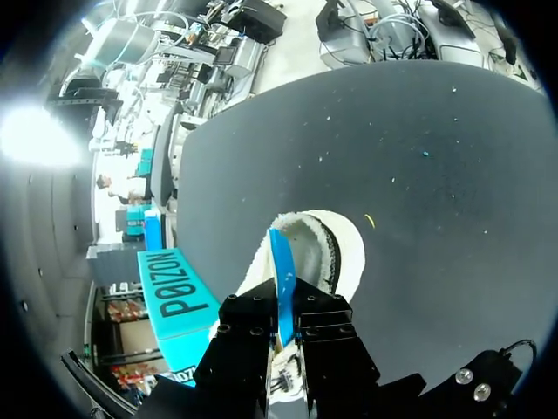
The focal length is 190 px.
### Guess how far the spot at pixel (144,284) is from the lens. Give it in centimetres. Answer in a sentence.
The spot at pixel (144,284) sits 32.3 cm from the camera.

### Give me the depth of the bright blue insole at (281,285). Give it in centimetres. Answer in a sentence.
The bright blue insole at (281,285) has a depth from the camera of 9.3 cm.

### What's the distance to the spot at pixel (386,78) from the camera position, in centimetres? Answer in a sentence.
From the lens, the spot at pixel (386,78) is about 11.2 cm away.

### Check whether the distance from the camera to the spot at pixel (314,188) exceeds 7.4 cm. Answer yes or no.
yes

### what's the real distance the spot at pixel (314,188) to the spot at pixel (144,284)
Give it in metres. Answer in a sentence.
A string stretched from the spot at pixel (314,188) to the spot at pixel (144,284) would measure 0.437 m.

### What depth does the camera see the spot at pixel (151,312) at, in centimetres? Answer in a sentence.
From the lens, the spot at pixel (151,312) is about 24.8 cm away.

